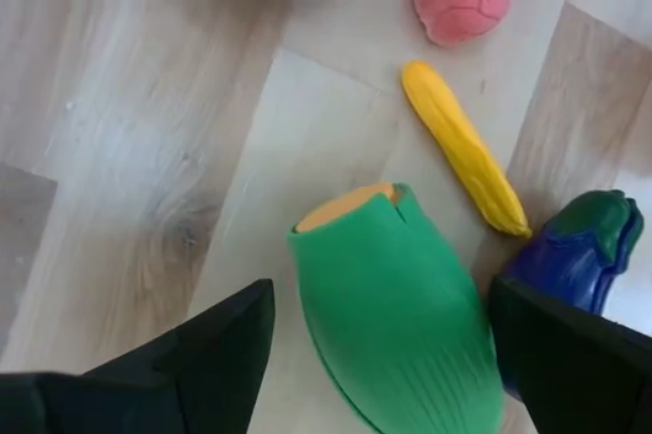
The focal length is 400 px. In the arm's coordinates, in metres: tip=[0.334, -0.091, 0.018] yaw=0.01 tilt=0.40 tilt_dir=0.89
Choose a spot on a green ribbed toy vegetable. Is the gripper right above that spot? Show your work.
Green ribbed toy vegetable: at (397, 325)
Spot straight below the gripper: (380, 294)
Error right in the picture ≈ 0.000 m
Error up in the picture ≈ -0.005 m
Picture right, in the arm's axes = (cos(yaw), sin(yaw)) = (cos(0.01), sin(0.01)) = (1.000, 0.010)
Picture up, in the arm's axes = (-sin(yaw), cos(yaw)) = (-0.010, 1.000)
Move = error right * picture right + error up * picture up = 0.000 * (1.000, 0.010) + (-0.005) * (-0.010, 1.000) = (0.000, -0.005) m
New position = tip + move = (0.334, -0.091) + (0.000, -0.005) = (0.334, -0.096) m
Distance to move = sqrt(0.000^2 + (-0.005)^2) = 0.005 m
Lined up (within 0.02 m)? 0.005 < 0.02, so yes
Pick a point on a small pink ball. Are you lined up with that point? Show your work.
Small pink ball: at (464, 19)
Spot straight below the gripper: (380, 294)
Error right in the picture ≈ 0.028 m
Error up in the picture ≈ 0.080 m
Picture right, in the arm's axes = (cos(yaw), sin(yaw)) = (cos(0.01), sin(0.01)) = (1.000, 0.010)
Picture up, in the arm's axes = (-sin(yaw), cos(yaw)) = (-0.010, 1.000)
Move = error right * picture right + error up * picture up = 0.028 * (1.000, 0.010) + 0.080 * (-0.010, 1.000) = (0.027, 0.080) m
New position = tip + move = (0.334, -0.091) + (0.027, 0.080) = (0.361, -0.011) m
Distance to move = sqrt(0.027^2 + 0.080^2) = 0.084 m
Lined up (within 0.02 m)? 0.084 >= 0.02, so no
